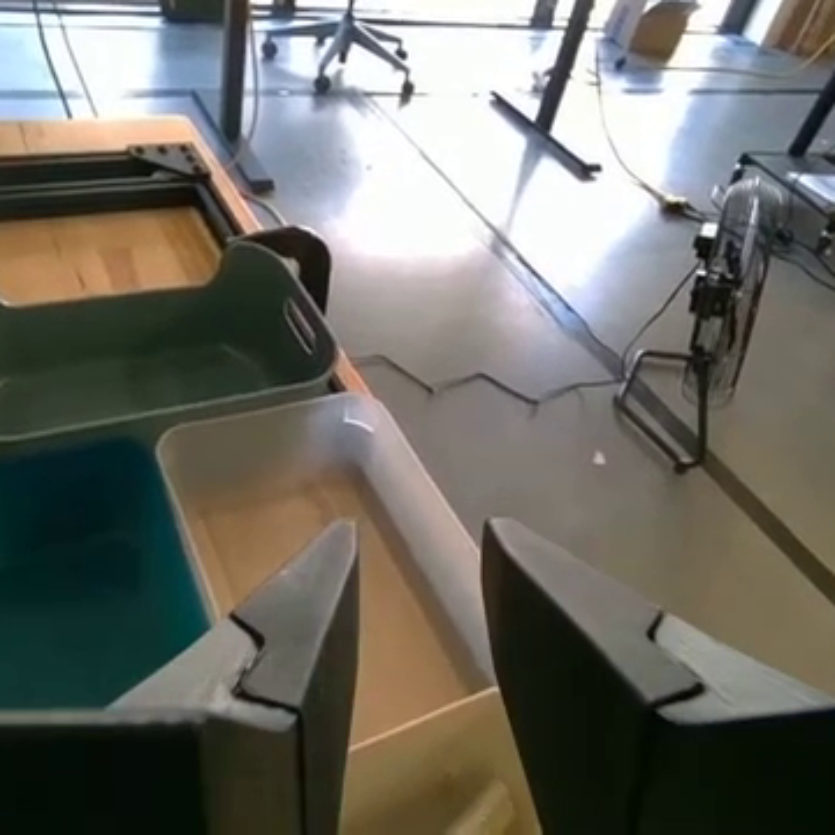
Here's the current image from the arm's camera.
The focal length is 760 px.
(1) Is there more horizontal room between the teal bin at (28, 592) and the left edge of the photo than between it and the right edge?
1) yes 2) no
Solution: 2)
(2) If the camera panned right, would the grey bin at (63, 372)'s distance from the centre of the view grow?
1) no 2) yes
Solution: 2)
